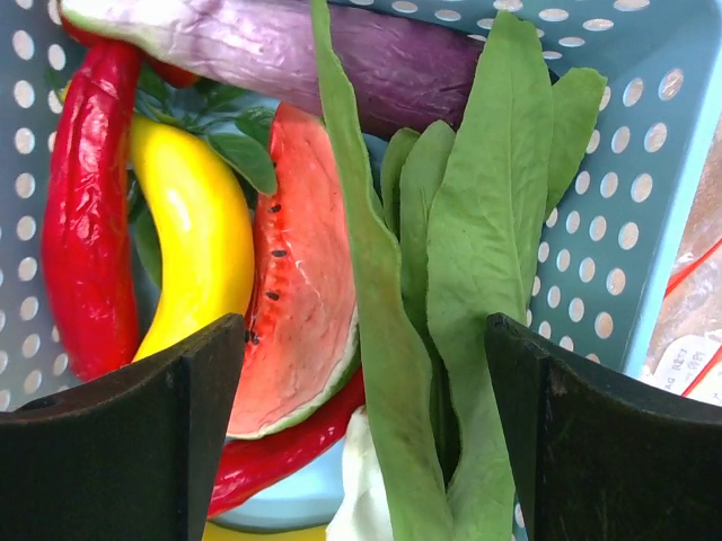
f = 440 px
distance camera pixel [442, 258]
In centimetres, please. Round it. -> around 14 cm
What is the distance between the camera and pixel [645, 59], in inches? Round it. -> around 5 in
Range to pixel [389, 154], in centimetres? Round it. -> around 15 cm
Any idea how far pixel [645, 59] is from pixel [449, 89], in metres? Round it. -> around 0.06 m
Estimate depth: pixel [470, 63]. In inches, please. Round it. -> around 6 in
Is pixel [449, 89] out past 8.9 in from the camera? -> nope
